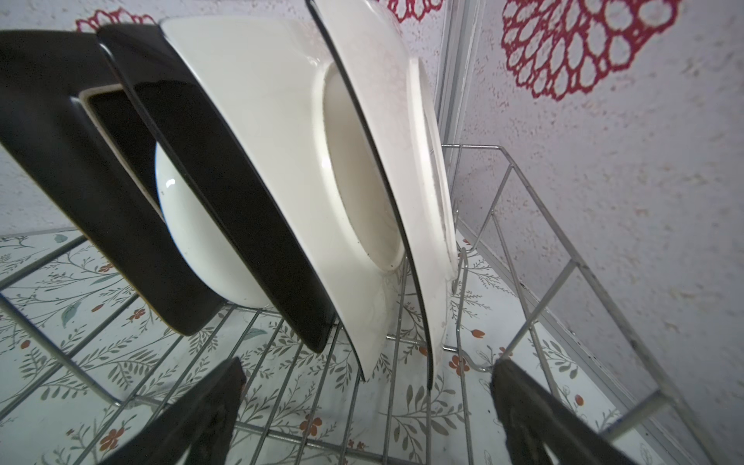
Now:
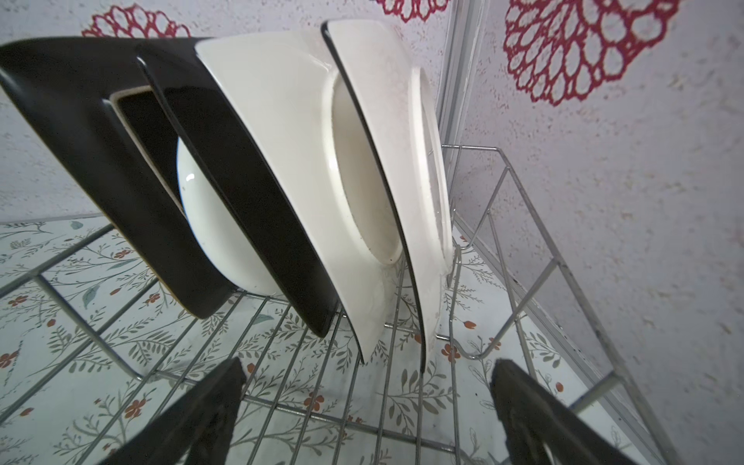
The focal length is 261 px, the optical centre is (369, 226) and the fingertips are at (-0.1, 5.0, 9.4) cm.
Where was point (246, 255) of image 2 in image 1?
[234, 265]
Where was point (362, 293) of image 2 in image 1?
[360, 301]
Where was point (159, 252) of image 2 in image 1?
[138, 263]
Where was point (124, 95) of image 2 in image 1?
[96, 93]
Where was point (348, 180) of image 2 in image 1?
[343, 181]
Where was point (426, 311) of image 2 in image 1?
[432, 320]
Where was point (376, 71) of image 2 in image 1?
[374, 68]
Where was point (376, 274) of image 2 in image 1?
[375, 282]
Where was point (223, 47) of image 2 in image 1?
[194, 27]
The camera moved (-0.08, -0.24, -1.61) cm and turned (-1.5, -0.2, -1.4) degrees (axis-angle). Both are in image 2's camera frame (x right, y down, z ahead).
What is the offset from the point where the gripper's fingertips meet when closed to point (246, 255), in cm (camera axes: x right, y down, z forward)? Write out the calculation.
Same point in image 1: (234, 265)
Lens distortion: small
Without the rotation = (234, 265) rotated by (1.5, 0.2, 1.4) degrees = (235, 255)
Shift in x = 235 − 246 = -11 px
Pixels from centre = 235 − 369 = -134 px
Depth = (focal length × move right − pixels from centre × move ahead) ÷ shift = (261 × (-0.08) − (-134) × (-1.61)) ÷ (-11) = (-20.88 − 215.74) ÷ (-11) = -236.62 ÷ (-11) = 21.5 cm
Right of the camera ≈ -10.2 cm
Down from the camera ≈ 2.2 cm
From the fingertips = (right, down, depth) − fingertips = (-10.2, 2.2, 21.5) − (-0.1, 5.0, 9.4) = (-10.1, -2.8, 12.1) cm
Between the fingers? no
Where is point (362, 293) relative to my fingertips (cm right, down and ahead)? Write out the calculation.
Same point in image 1: (360, 301)
Lens distortion: small
Without the rotation = (360, 301) rotated by (1.5, 0.2, 1.4) degrees = (359, 293)
Shift in x = 359 − 362 = -3 px, too small to triangulate
Depth by eye ≈ 18.5 cm
Right of the camera ≈ -0.5 cm
Down from the camera ≈ 4.4 cm
From the fingertips = (right, down, depth) − fingertips = (-0.5, 4.4, 18.5) − (-0.1, 5.0, 9.4) = (-0.4, -0.6, 9.1) cm
Between the fingers? no
